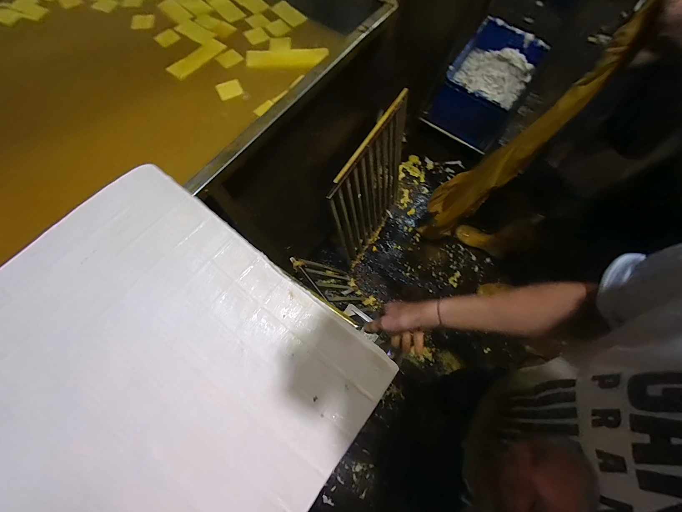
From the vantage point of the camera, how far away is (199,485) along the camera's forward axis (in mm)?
337

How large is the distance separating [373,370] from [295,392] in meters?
0.10

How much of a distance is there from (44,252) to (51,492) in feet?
0.96

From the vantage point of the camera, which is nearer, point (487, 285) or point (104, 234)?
point (104, 234)

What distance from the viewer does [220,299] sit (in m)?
0.41

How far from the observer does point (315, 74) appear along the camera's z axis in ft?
2.04

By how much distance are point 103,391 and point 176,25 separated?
3.254ft

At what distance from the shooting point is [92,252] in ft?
1.36

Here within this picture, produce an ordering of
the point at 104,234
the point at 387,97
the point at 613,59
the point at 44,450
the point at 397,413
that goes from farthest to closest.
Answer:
the point at 397,413 → the point at 387,97 → the point at 613,59 → the point at 104,234 → the point at 44,450

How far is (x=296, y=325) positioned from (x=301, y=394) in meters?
0.09

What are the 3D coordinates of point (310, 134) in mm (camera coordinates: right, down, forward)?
(-94, -376, 901)

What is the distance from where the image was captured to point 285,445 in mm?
353

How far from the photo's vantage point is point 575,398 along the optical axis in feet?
0.86

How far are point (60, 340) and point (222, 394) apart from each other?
22.0 centimetres

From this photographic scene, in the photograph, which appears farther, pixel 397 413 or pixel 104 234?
pixel 397 413

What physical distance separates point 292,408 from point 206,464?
11.3 cm

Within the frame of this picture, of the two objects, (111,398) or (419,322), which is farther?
(419,322)

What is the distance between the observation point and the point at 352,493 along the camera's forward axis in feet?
3.81

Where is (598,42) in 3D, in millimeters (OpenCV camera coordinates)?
(1718, -1426, 1953)

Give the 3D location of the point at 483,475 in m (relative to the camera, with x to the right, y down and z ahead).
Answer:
(0.177, 0.272, 0.364)

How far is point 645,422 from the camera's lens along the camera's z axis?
200mm

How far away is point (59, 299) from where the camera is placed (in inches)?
15.38

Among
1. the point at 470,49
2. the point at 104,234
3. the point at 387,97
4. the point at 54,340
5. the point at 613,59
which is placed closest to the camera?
the point at 54,340
